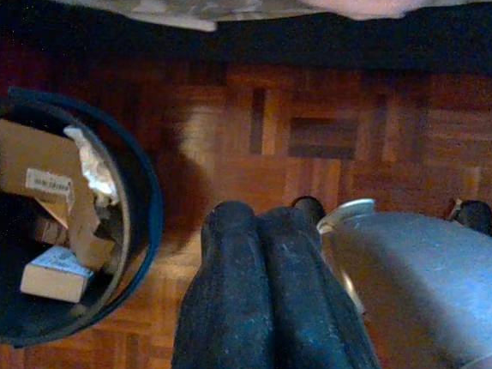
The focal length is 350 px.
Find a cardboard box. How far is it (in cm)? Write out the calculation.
Position in the image: (54, 275)
Endpoints: (26, 266), (89, 279)
Apparent size = √((89 - 26)² + (279 - 266)²) = 64 px
Physical size ≈ 8.5 cm
Distance from the camera = focal length × physical size / apparent size = 350 × 8.5 / 64 = 46.5 cm
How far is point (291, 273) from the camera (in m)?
0.063
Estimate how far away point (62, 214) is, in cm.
57.3
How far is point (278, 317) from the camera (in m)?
0.058
